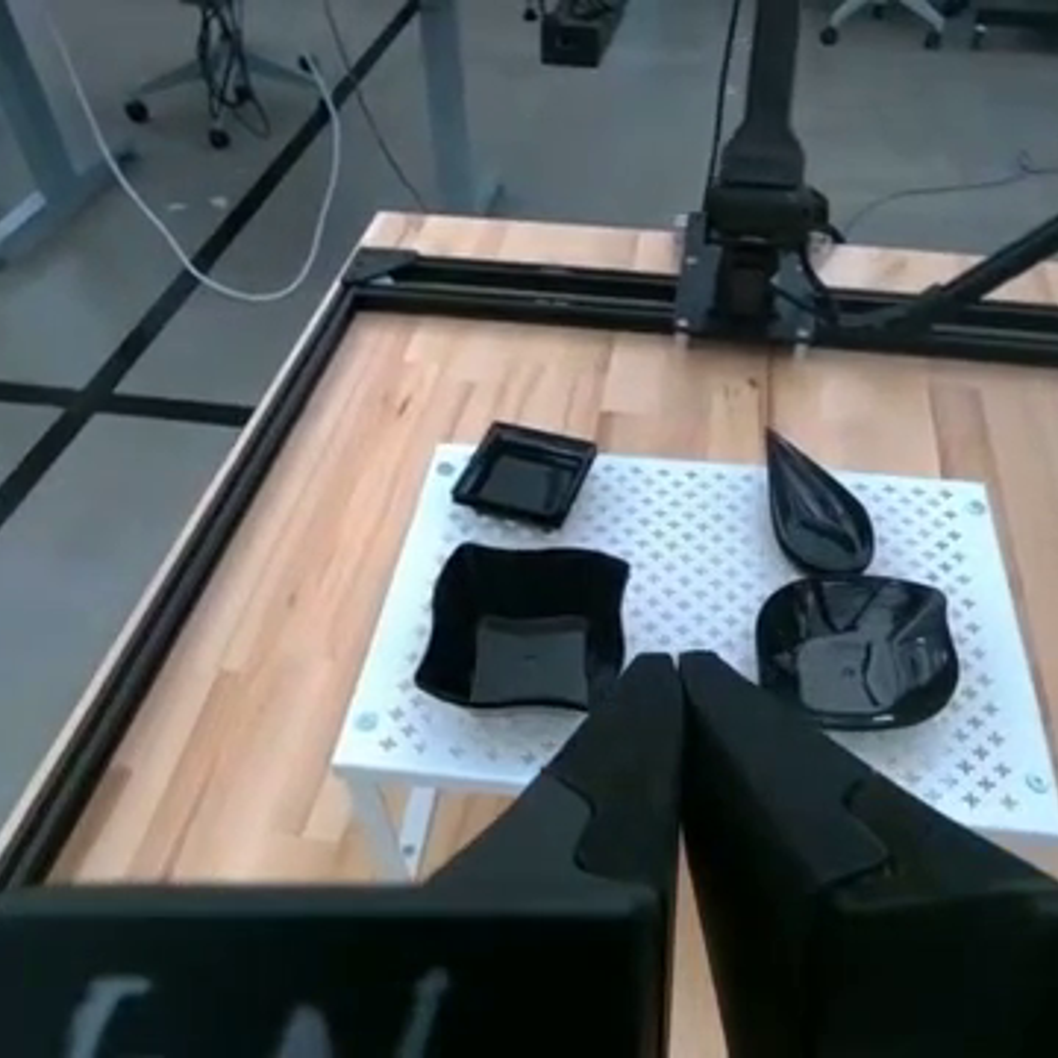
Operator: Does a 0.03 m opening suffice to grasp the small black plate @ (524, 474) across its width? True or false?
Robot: False
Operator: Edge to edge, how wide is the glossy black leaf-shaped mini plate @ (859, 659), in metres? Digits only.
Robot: 0.089
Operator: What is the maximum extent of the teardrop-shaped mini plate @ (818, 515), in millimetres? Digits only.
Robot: 72
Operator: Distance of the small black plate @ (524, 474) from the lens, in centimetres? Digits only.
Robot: 52.5
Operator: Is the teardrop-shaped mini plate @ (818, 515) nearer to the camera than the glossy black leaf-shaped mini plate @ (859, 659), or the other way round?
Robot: glossy black leaf-shaped mini plate
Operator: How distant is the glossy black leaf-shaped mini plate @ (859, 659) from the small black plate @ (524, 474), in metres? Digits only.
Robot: 0.207
